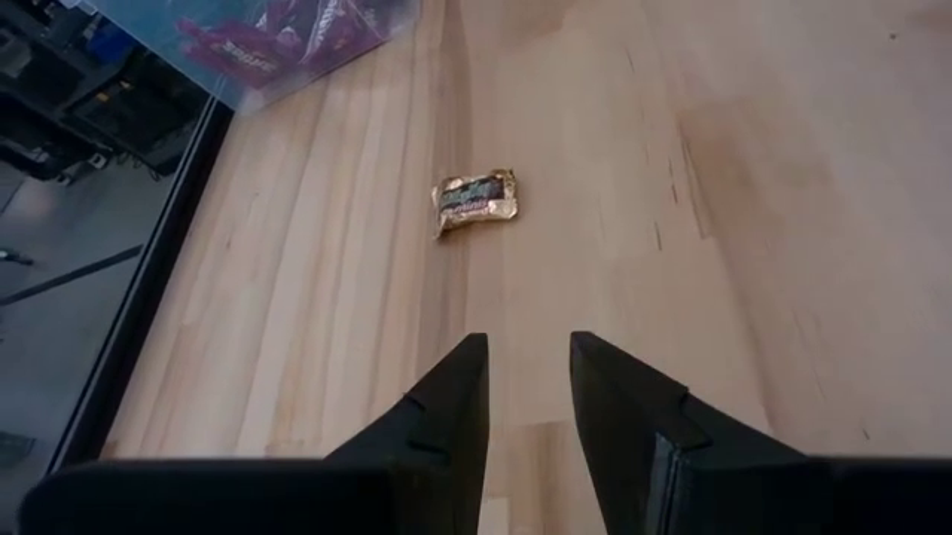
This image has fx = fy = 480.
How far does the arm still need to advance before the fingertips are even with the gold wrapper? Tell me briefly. 15 centimeters from the fingertips.
